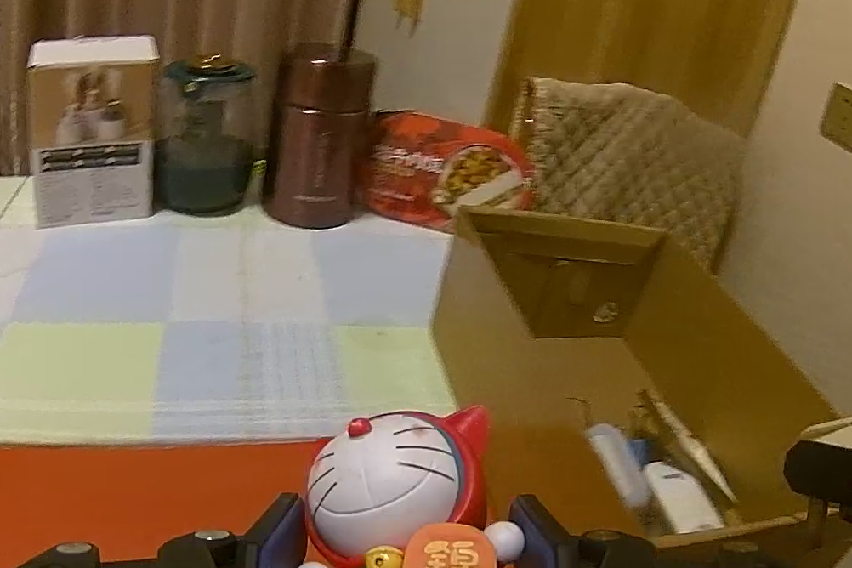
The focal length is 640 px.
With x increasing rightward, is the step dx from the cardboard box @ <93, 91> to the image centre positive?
Yes
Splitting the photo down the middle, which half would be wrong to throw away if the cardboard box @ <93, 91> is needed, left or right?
Left
